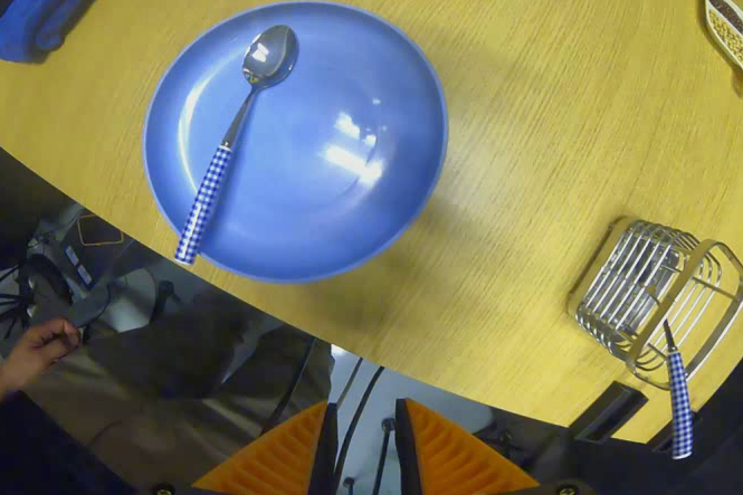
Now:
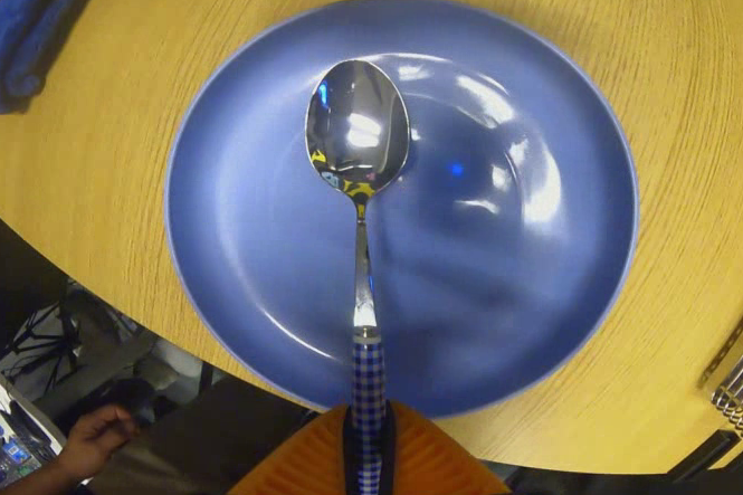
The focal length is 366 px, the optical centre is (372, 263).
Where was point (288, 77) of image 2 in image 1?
[231, 44]
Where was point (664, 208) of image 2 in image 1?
[488, 132]
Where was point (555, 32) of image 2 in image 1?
[410, 17]
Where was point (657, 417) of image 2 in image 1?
[522, 331]
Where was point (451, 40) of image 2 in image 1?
[329, 23]
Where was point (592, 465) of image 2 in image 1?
[463, 377]
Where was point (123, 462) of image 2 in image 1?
[60, 366]
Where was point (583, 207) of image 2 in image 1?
[409, 123]
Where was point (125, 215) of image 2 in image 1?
[110, 135]
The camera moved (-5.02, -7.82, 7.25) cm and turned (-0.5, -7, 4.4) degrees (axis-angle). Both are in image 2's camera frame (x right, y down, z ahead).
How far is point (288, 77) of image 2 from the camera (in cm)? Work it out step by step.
Same point in image 1: (231, 44)
Lens distortion: too large to triangulate
Depth ≈ 13.0 cm
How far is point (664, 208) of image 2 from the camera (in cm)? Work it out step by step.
Same point in image 1: (488, 132)
Lens distortion: too large to triangulate
Depth ≈ 13.9 cm
